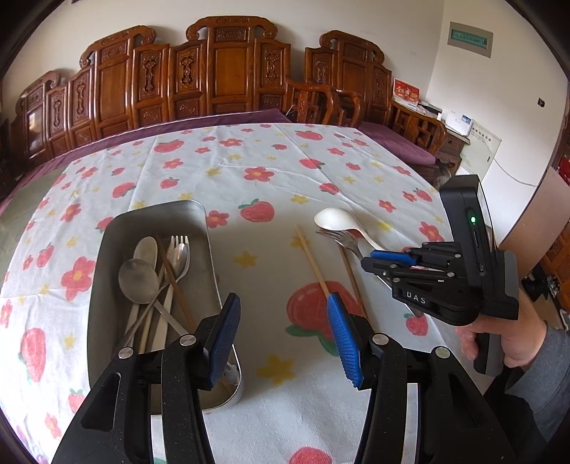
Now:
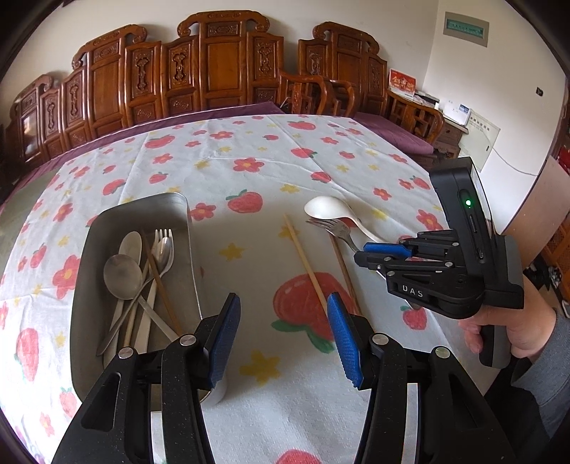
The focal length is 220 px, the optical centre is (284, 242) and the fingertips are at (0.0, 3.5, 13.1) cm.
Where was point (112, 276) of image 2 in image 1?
[128, 280]
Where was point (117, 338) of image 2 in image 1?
[133, 342]
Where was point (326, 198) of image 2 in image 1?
[335, 210]
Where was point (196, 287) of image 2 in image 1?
[219, 295]
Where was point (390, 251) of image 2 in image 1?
[396, 258]
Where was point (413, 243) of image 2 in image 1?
[417, 252]
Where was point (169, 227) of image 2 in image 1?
[185, 233]
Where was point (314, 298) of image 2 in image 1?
[324, 305]
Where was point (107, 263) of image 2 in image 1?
[122, 267]
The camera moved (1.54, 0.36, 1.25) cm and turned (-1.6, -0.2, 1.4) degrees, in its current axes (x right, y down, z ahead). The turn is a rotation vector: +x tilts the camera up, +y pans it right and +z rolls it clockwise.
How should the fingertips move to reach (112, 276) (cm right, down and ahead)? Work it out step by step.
Same point in image 1: (128, 280)
Lens distortion: too large to triangulate
Depth by eye ≈ 16.6 cm
Right of the camera ≈ -17.0 cm
Down from the camera ≈ 3.3 cm
Offset = (right, down, depth) − fingertips = (-17.0, 3.3, 16.6) − (0.0, 3.5, 13.1) = (-17.0, -0.2, 3.5) cm
Between the fingers? no
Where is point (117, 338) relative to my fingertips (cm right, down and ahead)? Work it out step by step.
Same point in image 1: (133, 342)
Lens distortion: too large to triangulate
Depth by eye ≈ 14.5 cm
Right of the camera ≈ -15.5 cm
Down from the camera ≈ 8.9 cm
Offset = (right, down, depth) − fingertips = (-15.5, 8.9, 14.5) − (0.0, 3.5, 13.1) = (-15.5, 5.4, 1.4) cm
Between the fingers? no
